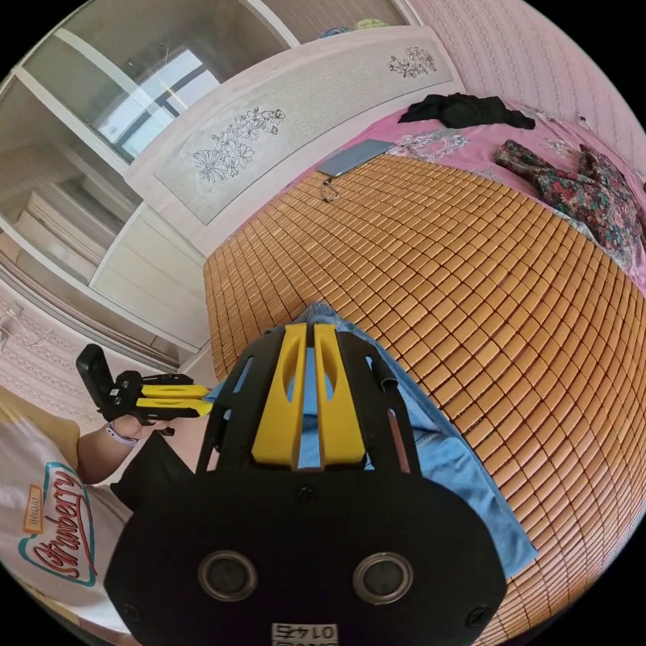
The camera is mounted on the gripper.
Camera-to-pixel column 253, row 330 range, in centimeters?
=> 48.7 cm
What's the depth to pixel column 213, row 175, in centimeters?
=> 68.8 cm
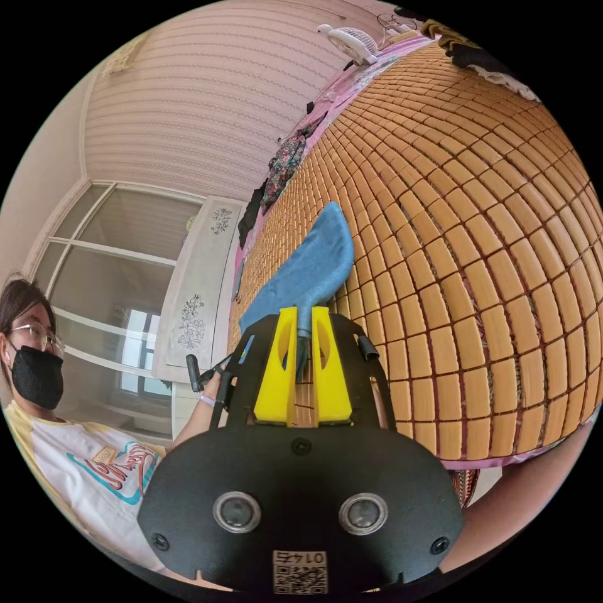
Camera-to-pixel column 294, row 182 range, in centimeters?
=> 58.0 cm
What's the depth to pixel column 164, row 349, in centimeters?
=> 101.7 cm
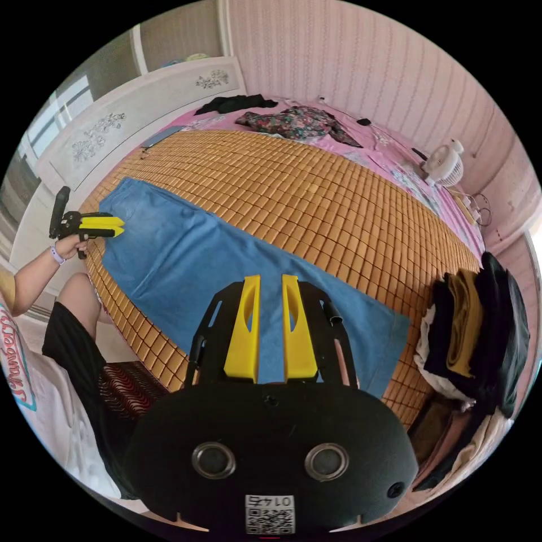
Camera-to-pixel column 205, row 230 range, in centimeters?
=> 33.1 cm
What's the depth to pixel column 389, row 295, in centimeters?
=> 28.2 cm
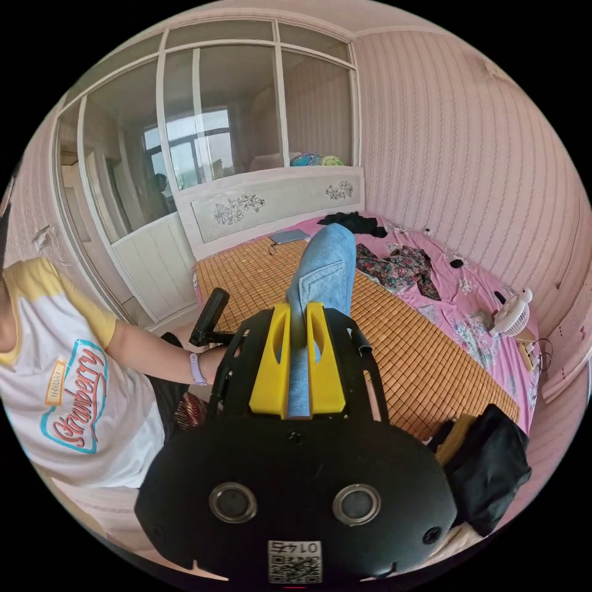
Camera-to-pixel column 304, row 186 range, in centimeters?
=> 136.1 cm
What's the depth to pixel column 350, row 383, in centimeters?
=> 6.5 cm
